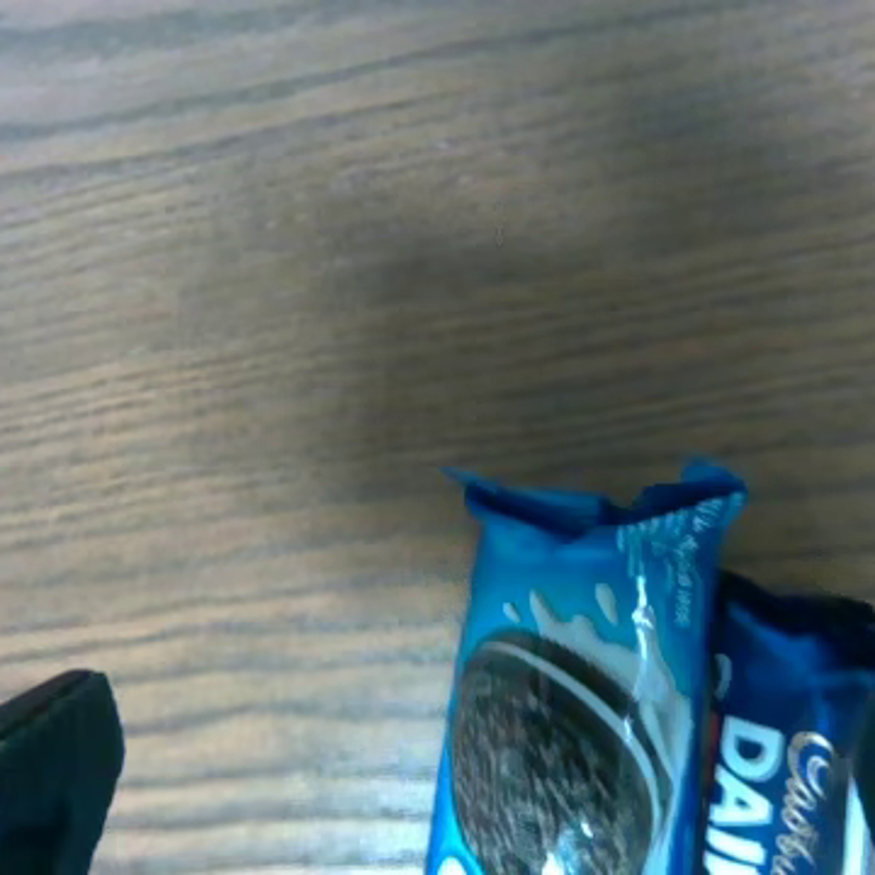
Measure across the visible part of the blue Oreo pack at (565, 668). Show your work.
True span ≈ 4.2 cm
Edges: (457, 660), (704, 680)
Apparent span = √((704 − 457)² + (680 − 660)²) = 248 px
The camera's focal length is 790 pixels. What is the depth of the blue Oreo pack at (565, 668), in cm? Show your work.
Depth = focal length × true span ÷ apparent span = 790 × 4.2 ÷ 248 = 13.4 cm
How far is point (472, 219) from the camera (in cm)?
18.3
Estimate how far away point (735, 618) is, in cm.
14.2
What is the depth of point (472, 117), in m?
0.186
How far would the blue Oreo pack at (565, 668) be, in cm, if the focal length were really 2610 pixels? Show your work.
Depth = focal length × true span ÷ apparent span = 2610 × 4.2 ÷ 248 = 44.2 cm
